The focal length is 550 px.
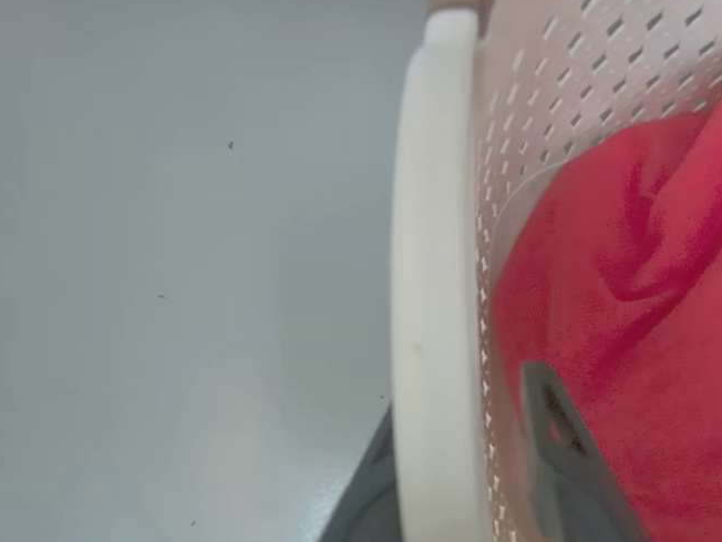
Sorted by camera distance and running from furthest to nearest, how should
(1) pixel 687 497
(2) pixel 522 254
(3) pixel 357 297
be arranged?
(3) pixel 357 297 → (2) pixel 522 254 → (1) pixel 687 497

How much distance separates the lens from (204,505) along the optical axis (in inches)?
8.45

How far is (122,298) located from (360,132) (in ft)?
0.371

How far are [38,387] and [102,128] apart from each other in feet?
0.345

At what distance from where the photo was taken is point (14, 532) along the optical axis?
8.91 inches

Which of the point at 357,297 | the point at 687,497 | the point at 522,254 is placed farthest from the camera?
the point at 357,297

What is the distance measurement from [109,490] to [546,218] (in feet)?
0.624

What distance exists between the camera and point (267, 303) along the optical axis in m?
0.222

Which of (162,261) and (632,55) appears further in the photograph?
(162,261)

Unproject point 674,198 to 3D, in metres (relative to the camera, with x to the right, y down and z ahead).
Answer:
(0.082, -0.020, 0.130)

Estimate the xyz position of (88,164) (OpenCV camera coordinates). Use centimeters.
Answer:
(-10.7, -4.2, 24.5)

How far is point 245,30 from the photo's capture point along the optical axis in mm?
242

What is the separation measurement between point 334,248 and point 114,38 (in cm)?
12.8

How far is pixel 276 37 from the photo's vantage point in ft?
0.785

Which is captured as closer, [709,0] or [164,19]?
[709,0]

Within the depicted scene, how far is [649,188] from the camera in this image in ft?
0.474

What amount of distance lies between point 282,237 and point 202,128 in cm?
5.7

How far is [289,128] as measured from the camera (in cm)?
23.2

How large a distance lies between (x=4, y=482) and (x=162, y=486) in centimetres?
6.1

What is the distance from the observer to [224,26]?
244 mm

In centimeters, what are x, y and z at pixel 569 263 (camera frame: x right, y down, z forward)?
(5.9, -0.3, 14.6)

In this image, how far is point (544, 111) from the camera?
0.145m
